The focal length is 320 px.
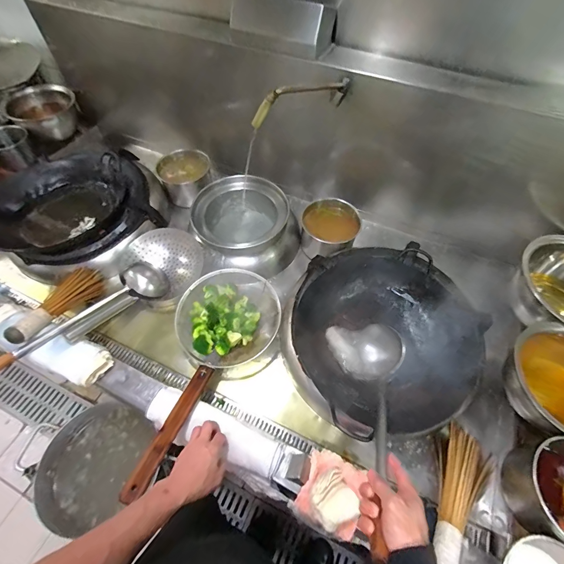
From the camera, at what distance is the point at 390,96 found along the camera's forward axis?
3.423 feet

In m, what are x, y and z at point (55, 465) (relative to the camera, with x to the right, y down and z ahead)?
(-0.615, 0.499, 0.856)

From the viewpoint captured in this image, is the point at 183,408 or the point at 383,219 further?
the point at 383,219

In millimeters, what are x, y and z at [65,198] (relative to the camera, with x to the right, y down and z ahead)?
(-767, -296, 1117)

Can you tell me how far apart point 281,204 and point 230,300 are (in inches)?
13.79

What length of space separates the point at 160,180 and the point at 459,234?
1088 millimetres

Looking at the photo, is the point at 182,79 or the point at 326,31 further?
the point at 182,79

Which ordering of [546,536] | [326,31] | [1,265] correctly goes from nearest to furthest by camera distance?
[546,536] → [326,31] → [1,265]

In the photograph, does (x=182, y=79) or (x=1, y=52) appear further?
(x=1, y=52)

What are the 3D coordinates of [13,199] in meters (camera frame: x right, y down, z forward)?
(-0.911, -0.281, 1.069)

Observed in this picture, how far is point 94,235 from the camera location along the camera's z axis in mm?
981

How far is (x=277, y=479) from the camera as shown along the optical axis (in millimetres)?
679

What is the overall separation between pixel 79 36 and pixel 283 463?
4.977ft

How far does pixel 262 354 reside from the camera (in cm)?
91.6

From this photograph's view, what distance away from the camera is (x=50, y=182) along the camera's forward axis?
1117mm

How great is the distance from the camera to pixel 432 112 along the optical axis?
1015 mm

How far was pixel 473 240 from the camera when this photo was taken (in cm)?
108.1

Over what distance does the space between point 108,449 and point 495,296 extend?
130.1 centimetres

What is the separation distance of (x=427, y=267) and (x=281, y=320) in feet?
1.430

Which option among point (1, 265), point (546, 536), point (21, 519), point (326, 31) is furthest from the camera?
point (21, 519)

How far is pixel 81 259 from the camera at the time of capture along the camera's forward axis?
1007 millimetres

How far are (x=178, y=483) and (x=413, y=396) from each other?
1.711ft

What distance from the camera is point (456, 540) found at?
58.9 cm
